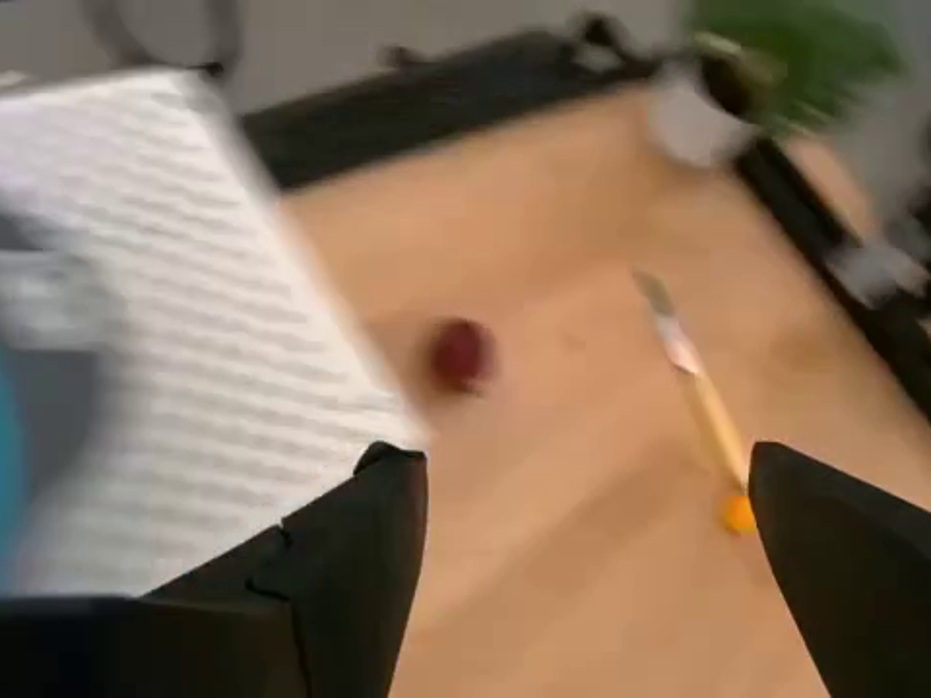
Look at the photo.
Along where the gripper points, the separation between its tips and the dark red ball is 29.5 cm.
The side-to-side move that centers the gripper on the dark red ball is 5.6 cm left.
